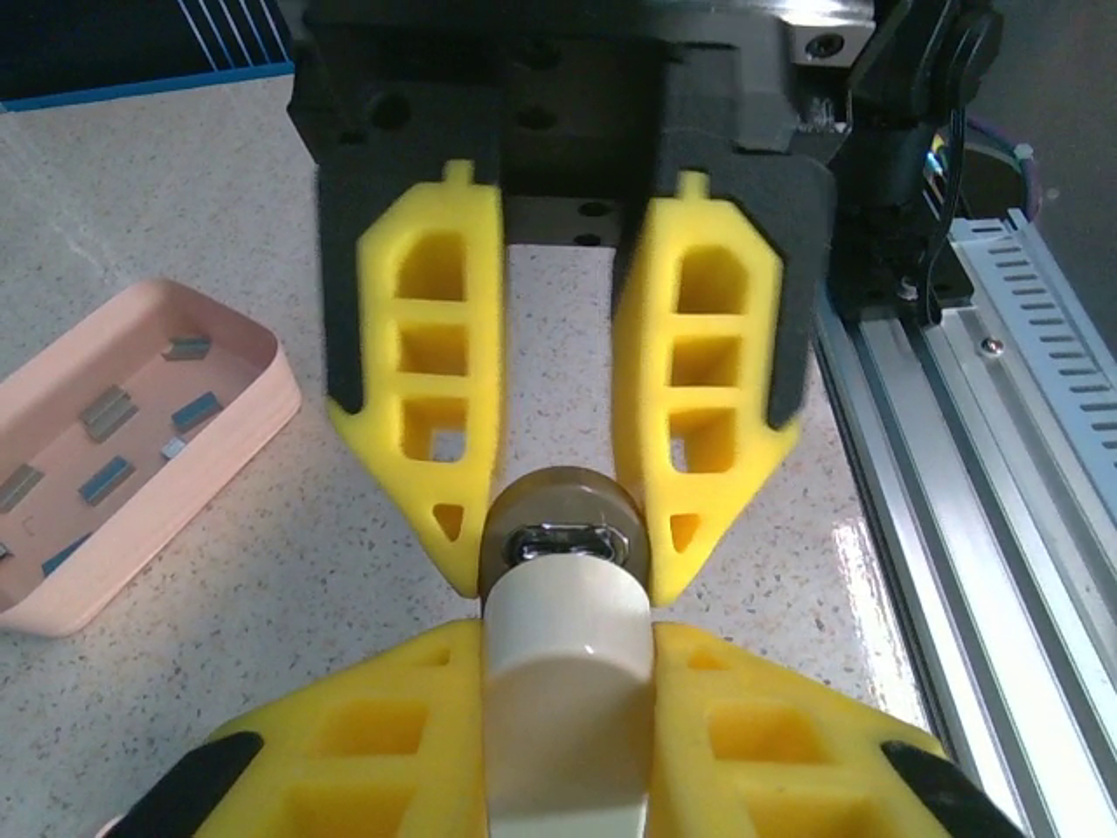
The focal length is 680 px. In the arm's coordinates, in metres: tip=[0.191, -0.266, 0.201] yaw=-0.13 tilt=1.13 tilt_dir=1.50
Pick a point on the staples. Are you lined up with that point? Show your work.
Staples: pixel (109, 416)
Going straight down, the gripper lands at: (567, 667)
Gap right in the picture ≈ -0.290 m
Gap up in the picture ≈ 0.203 m
Picture right, in the arm's axes = (cos(yaw), sin(yaw)) = (cos(-0.13), sin(-0.13)) = (0.992, -0.130)
Picture up, in the arm's axes = (-sin(yaw), cos(yaw)) = (0.130, 0.992)
Move = gap right × picture right + gap up × picture up = -0.290 × (0.992, -0.130) + 0.203 × (0.130, 0.992) = (-0.261, 0.239) m
Target = tip + move = (0.191, -0.266) + (-0.261, 0.239) = (-0.070, -0.027) m
Distance to move = √((-0.261)² + 0.239²) = 0.354 m
Lined up (within 0.02 m)? 0.354 ≥ 0.02, so no
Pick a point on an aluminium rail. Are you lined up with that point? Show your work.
Aluminium rail: pixel (1030, 454)
Going straight down, the gripper lands at: (567, 667)
Gap right in the picture ≈ 0.187 m
Gap up in the picture ≈ 0.148 m
Picture right, in the arm's axes = (cos(yaw), sin(yaw)) = (cos(-0.13), sin(-0.13)) = (0.992, -0.130)
Picture up, in the arm's axes = (-sin(yaw), cos(yaw)) = (0.130, 0.992)
Move = gap right × picture right + gap up × picture up = 0.187 × (0.992, -0.130) + 0.148 × (0.130, 0.992) = (0.205, 0.123) m
Target = tip + move = (0.191, -0.266) + (0.205, 0.123) = (0.396, -0.143) m
Distance to move = √(0.205² + 0.123²) = 0.239 m
Lined up (within 0.02 m)? 0.239 ≥ 0.02, so no
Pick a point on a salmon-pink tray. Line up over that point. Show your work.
Salmon-pink tray: pixel (245, 411)
Going straight down, the gripper lands at: (567, 667)
Gap right in the picture ≈ -0.183 m
Gap up in the picture ≈ 0.177 m
Picture right, in the arm's axes = (cos(yaw), sin(yaw)) = (cos(-0.13), sin(-0.13)) = (0.992, -0.130)
Picture up, in the arm's axes = (-sin(yaw), cos(yaw)) = (0.130, 0.992)
Move = gap right × picture right + gap up × picture up = -0.183 × (0.992, -0.130) + 0.177 × (0.130, 0.992) = (-0.159, 0.199) m
Target = tip + move = (0.191, -0.266) + (-0.159, 0.199) = (0.032, -0.067) m
Distance to move = √((-0.159)² + 0.199²) = 0.255 m
Lined up already (within 0.02 m)? 0.255 ≥ 0.02, so no
